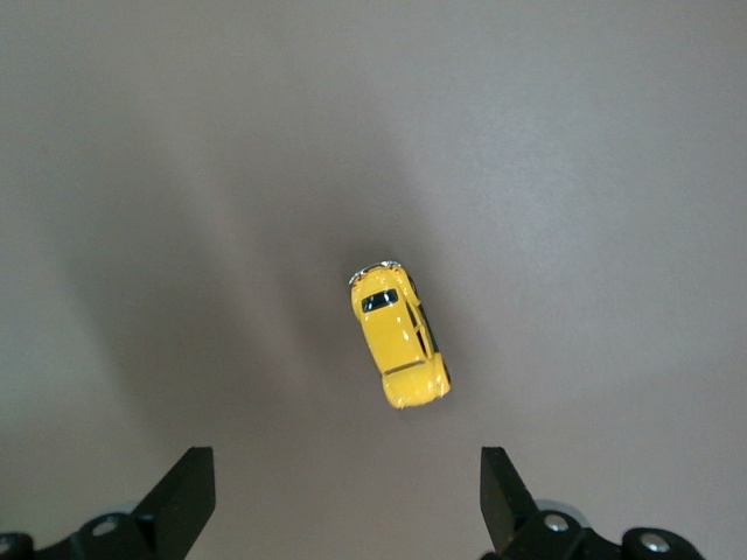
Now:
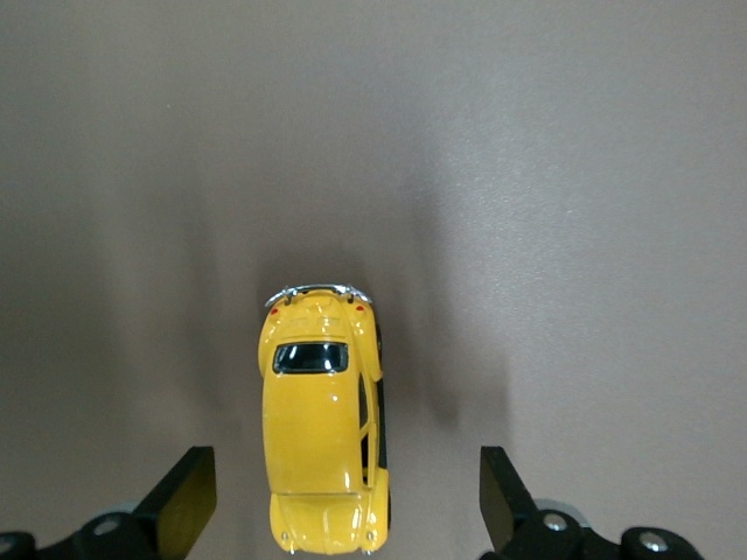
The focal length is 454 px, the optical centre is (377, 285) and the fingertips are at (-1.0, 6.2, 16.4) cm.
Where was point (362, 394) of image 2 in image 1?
[410, 312]
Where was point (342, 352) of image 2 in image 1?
[393, 293]
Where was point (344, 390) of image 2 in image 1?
[400, 311]
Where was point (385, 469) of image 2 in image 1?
[439, 353]
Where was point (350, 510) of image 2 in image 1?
[424, 373]
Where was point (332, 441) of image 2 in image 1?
[402, 339]
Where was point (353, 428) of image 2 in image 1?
[410, 329]
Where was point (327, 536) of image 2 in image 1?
[417, 392]
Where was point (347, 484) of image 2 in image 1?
[417, 357]
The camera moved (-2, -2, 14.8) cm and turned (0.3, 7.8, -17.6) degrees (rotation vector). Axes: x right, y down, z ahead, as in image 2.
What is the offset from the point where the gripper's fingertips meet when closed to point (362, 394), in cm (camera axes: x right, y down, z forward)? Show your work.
In image 1: (410, 312)
Lens distortion: small
With the camera's turn undone = (410, 312) rotated by (-0.3, -7.8, 17.6) degrees = (339, 314)
Shift in y = 314 - 394 = -80 px
Pixels from centre = 314 - 285 = 29 px
Depth = (focal length × move down - pixels from centre × move ahead) / shift = (454 × (-2) - 29 × 14.8) / (-80) = (-908 - 429.2) / (-80) = -1337.2 / (-80) = 16.7 cm
Right of the camera = (x - centre x) × depth / focal length = (362 - 377) × 16.7 / 454 = -0.6 cm
Down from the camera = (y - centre y) × depth / focal length = (394 - 285) × 16.7 / 454 = 4.0 cm
Offset = (right, down, depth) - fingertips = (-0.6, 4.0, 16.7) - (-1.0, 6.2, 16.4) = (0.4, -2.2, 0.3) cm
Would the fingertips close on that exact spot? no
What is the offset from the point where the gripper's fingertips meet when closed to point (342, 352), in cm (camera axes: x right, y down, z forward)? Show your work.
In image 1: (393, 293)
Lens distortion: small
With the camera's turn undone = (393, 293) rotated by (-0.3, -7.8, 17.6) degrees = (328, 290)
Shift in y = 290 - 352 = -62 px
Pixels from centre = 290 - 285 = 5 px
Depth = (focal length × move down - pixels from centre × move ahead) / shift = (454 × (-2) - 5 × 14.8) / (-62) = (-908 - 74) / (-62) = -982 / (-62) = 15.8 cm
Right of the camera = (x - centre x) × depth / focal length = (342 - 377) × 15.8 / 454 = -1.2 cm
Down from the camera = (y - centre y) × depth / focal length = (352 - 285) × 15.8 / 454 = 2.3 cm
Offset = (right, down, depth) - fingertips = (-1.2, 2.3, 15.8) - (-1.0, 6.2, 16.4) = (-0.2, -3.9, -0.6) cm
Would the fingertips close on that exact spot? no
